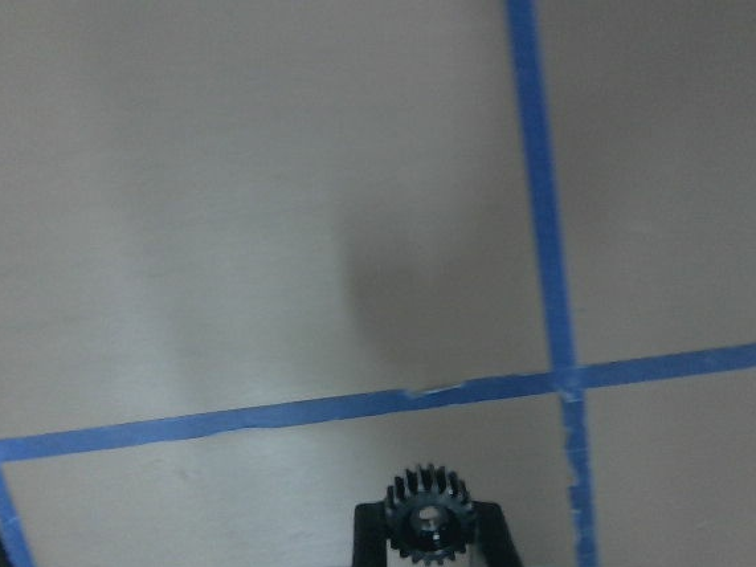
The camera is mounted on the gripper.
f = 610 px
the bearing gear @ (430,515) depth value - 15 cm.
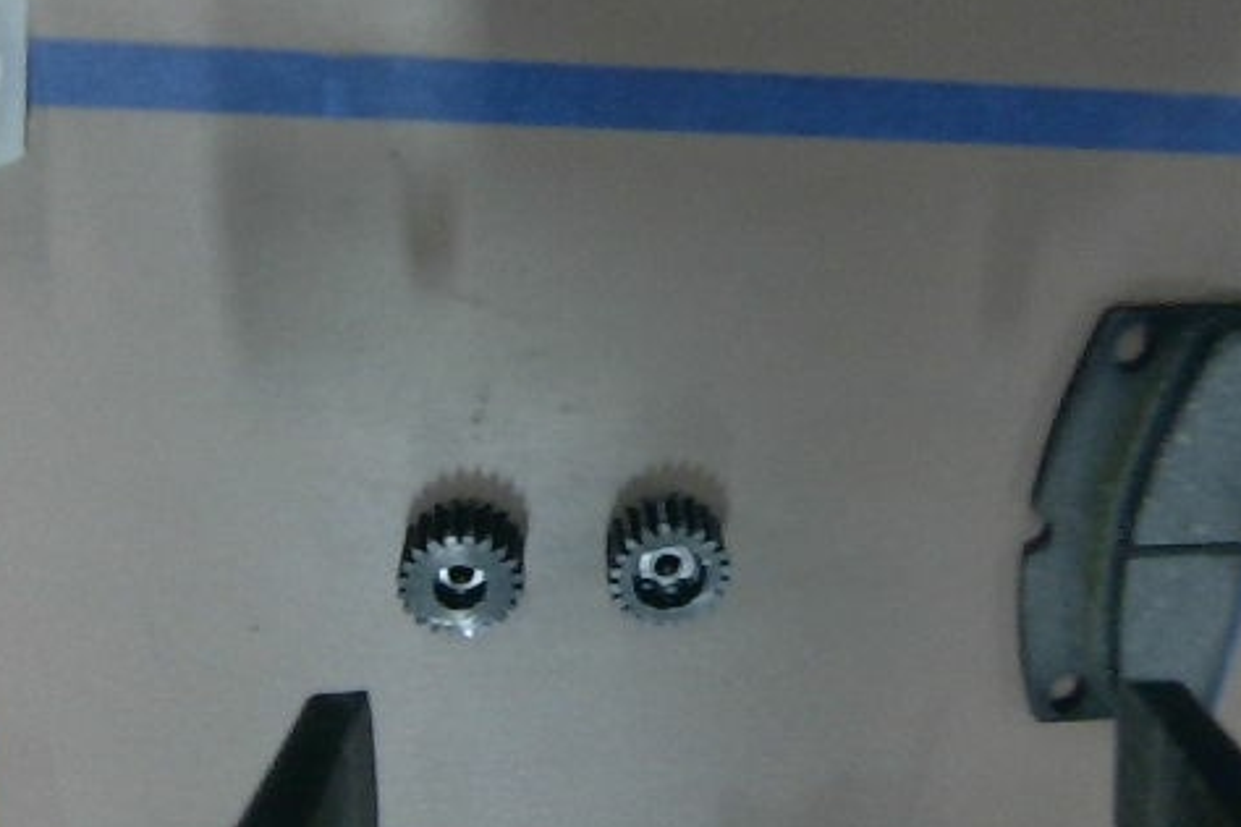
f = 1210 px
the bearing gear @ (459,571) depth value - 21 cm.
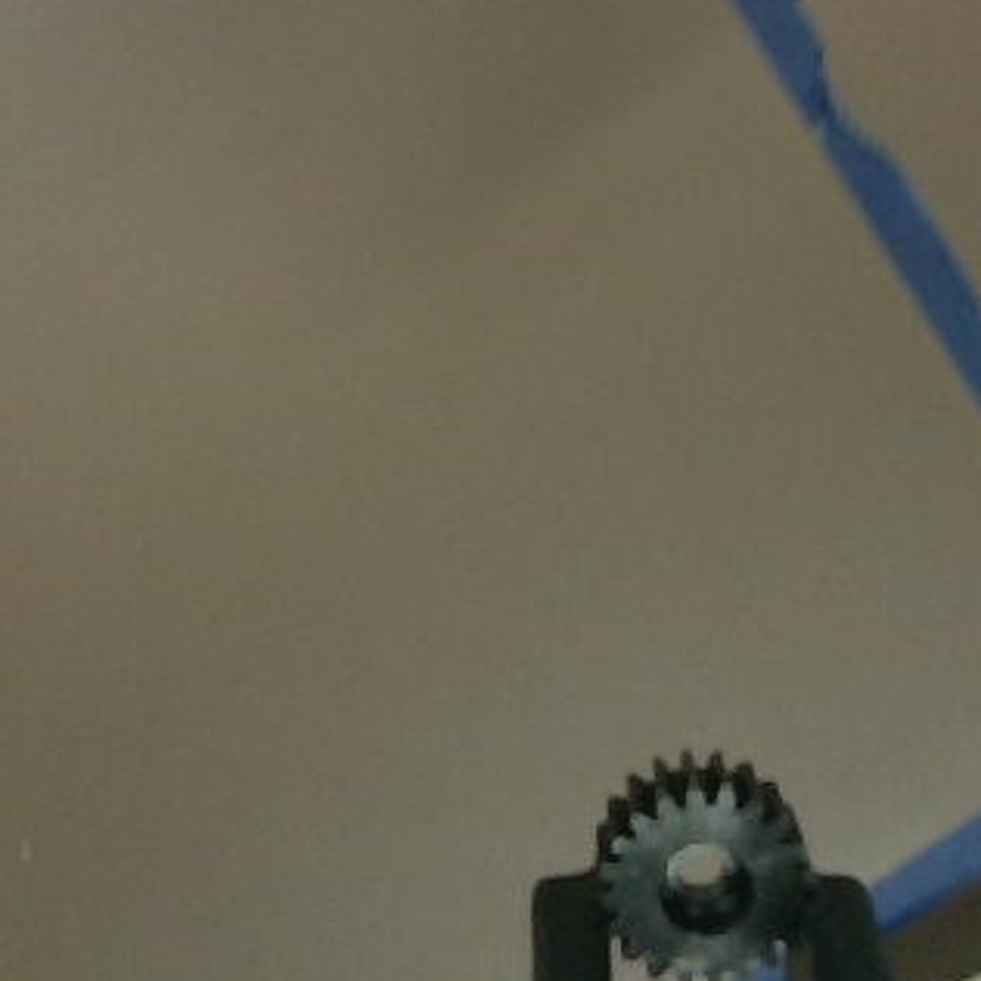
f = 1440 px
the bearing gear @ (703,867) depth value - 15 cm.
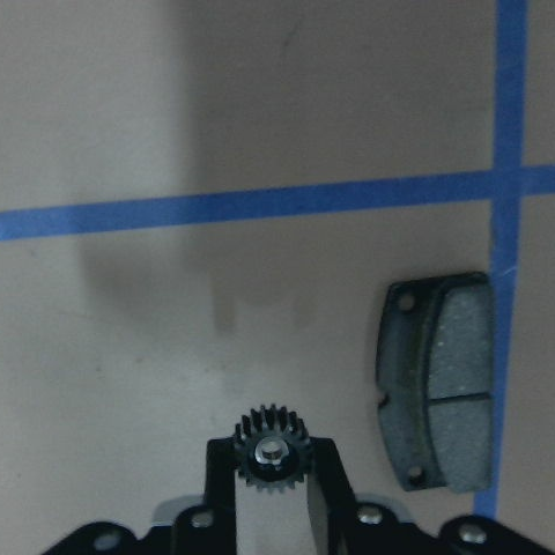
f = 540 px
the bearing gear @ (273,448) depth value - 15 cm.
